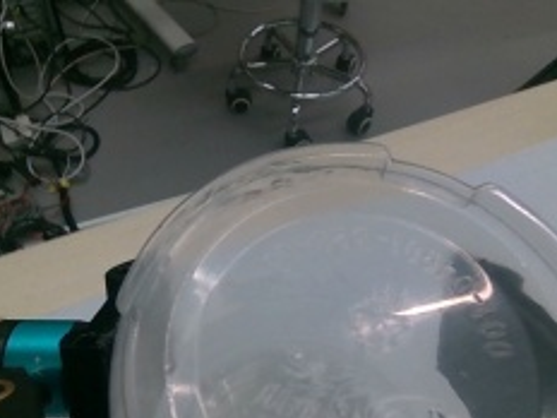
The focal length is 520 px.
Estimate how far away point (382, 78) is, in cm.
145.5
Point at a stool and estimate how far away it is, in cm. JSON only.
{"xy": [301, 56], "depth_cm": 124.9}
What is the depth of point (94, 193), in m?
1.23
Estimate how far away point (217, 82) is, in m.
1.44
